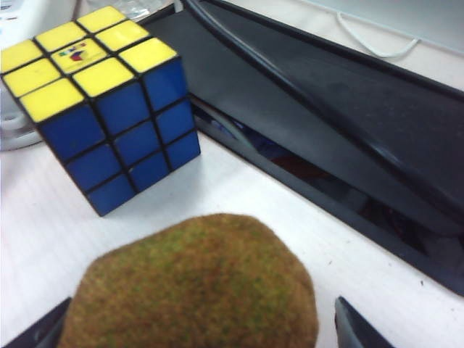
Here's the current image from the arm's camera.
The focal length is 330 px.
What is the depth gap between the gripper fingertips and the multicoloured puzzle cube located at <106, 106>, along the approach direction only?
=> roughly 4.8 centimeters
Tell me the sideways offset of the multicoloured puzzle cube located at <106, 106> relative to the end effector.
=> left 3.8 centimeters
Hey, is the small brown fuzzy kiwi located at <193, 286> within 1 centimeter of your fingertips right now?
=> no
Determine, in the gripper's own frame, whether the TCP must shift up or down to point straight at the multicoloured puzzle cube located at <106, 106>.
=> up
